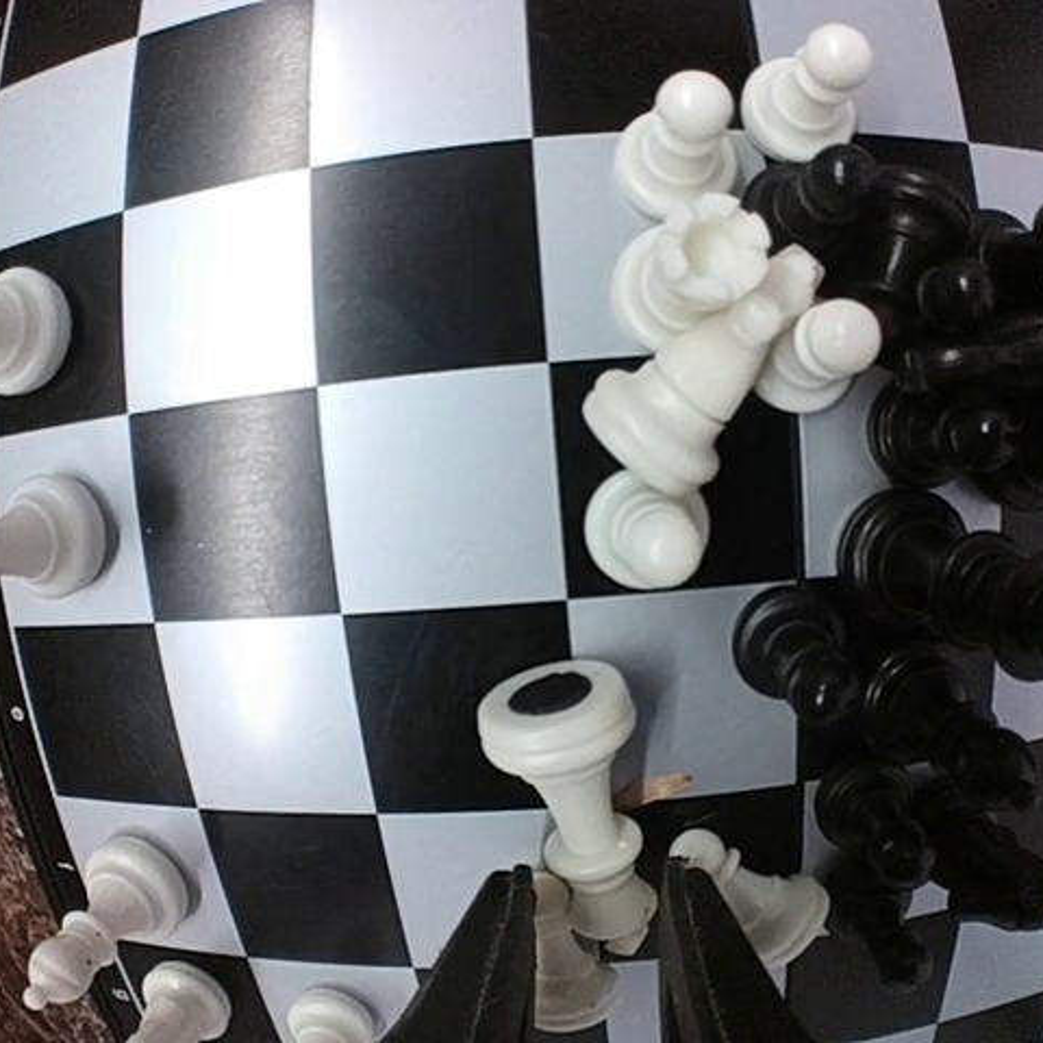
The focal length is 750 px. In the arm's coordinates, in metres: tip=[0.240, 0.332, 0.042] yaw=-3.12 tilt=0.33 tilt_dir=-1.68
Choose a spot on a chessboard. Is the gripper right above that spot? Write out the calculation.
Chessboard: at (333, 227)
Where the gripper would land: (597, 900)
Offset right in the image: about -0.035 m
Offset up in the image: about 0.092 m
Image right, in the arm's axes = (cos(yaw), sin(yaw)) = (cos(-3.12), sin(-3.12)) = (-1.000, -0.022)
Image up, in the arm's axes = (-sin(yaw), cos(yaw)) = (0.022, -1.000)
Move = offset right * image right + offset up * image up = -0.035 * (-1.000, -0.022) + 0.092 * (0.022, -1.000) = (0.037, -0.091) m
Goal = tip + move = (0.240, 0.332) + (0.037, -0.091) = (0.277, 0.241) m
Length of the move = sqrt(0.037^2 + (-0.091)^2) = 0.098 m
Lined up (within 0.02 m)? 0.098 >= 0.02, so no
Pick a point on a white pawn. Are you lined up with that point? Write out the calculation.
White pawn: at (796, 98)
Where the gripper would land: (597, 900)
Offset right in the image: about 0.025 m
Offset up in the image: about 0.104 m
Image right, in the arm's axes = (cos(yaw), sin(yaw)) = (cos(-3.12), sin(-3.12)) = (-1.000, -0.022)
Image up, in the arm's axes = (-sin(yaw), cos(yaw)) = (0.022, -1.000)
Move = offset right * image right + offset up * image up = 0.025 * (-1.000, -0.022) + 0.104 * (0.022, -1.000) = (-0.023, -0.105) m
Goal = tip + move = (0.240, 0.332) + (-0.023, -0.105) = (0.217, 0.227) m
Length of the move = sqrt((-0.023)^2 + (-0.105)^2) = 0.107 m
Lined up (within 0.02 m)? 0.107 >= 0.02, so no
